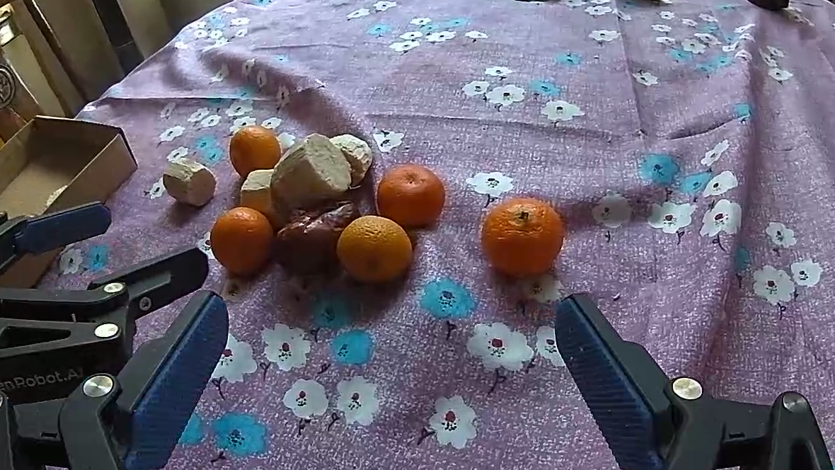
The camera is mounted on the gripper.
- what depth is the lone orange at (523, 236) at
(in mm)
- Approximately 176 mm.
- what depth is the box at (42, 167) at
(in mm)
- Approximately 357 mm.
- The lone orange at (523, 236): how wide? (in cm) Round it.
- Approximately 4 cm.
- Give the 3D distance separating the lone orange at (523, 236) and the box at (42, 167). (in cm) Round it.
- Approximately 47 cm.
